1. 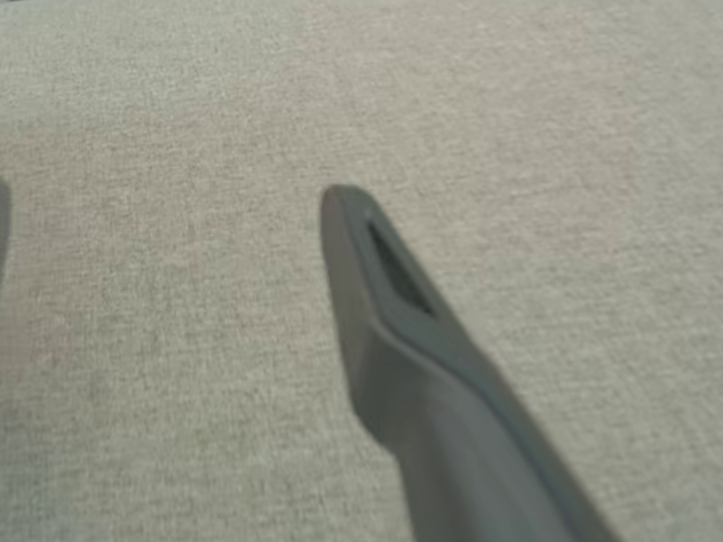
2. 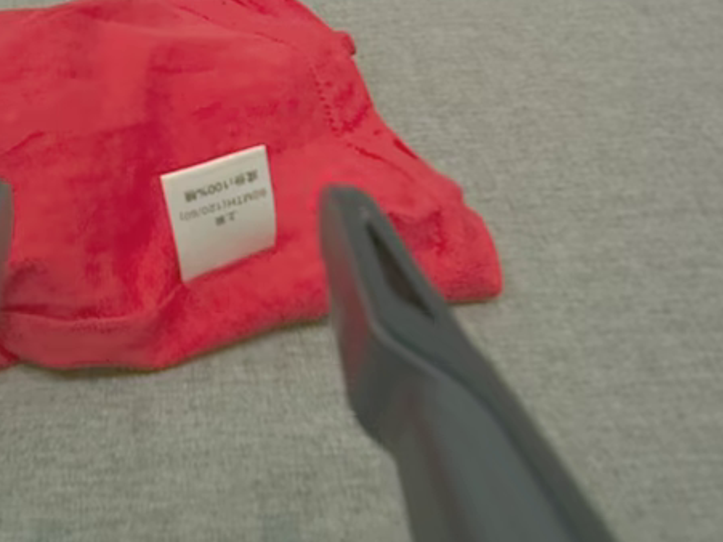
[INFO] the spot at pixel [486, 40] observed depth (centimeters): 29.1
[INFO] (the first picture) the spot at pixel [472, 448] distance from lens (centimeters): 7.8
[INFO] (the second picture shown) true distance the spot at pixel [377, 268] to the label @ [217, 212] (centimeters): 9.2
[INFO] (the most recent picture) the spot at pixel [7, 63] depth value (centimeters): 18.3
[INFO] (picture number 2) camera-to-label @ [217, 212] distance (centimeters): 18.1
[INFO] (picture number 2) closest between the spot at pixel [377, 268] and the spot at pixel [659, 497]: spot at pixel [377, 268]
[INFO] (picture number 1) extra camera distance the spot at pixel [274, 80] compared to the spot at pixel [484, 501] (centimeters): 23.5
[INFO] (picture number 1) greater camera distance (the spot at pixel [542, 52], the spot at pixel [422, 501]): spot at pixel [542, 52]
